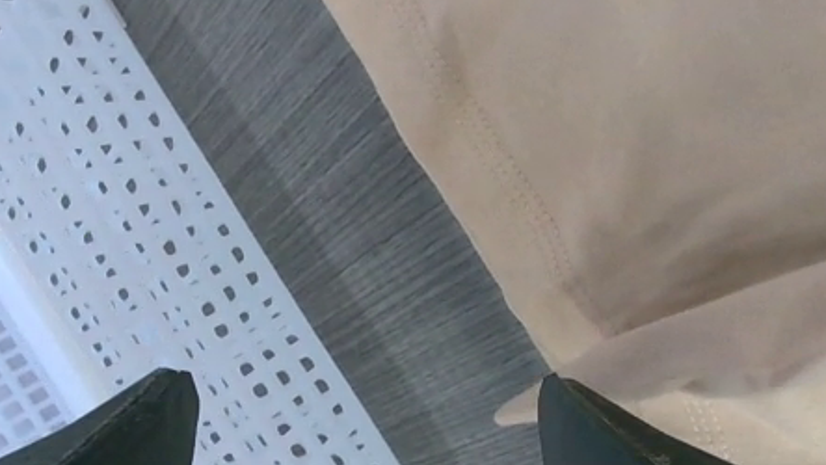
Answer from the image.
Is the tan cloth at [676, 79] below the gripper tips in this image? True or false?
False.
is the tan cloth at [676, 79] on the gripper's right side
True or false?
True.
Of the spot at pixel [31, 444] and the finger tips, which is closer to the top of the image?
The finger tips.
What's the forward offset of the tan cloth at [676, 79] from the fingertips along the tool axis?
6.5 cm.
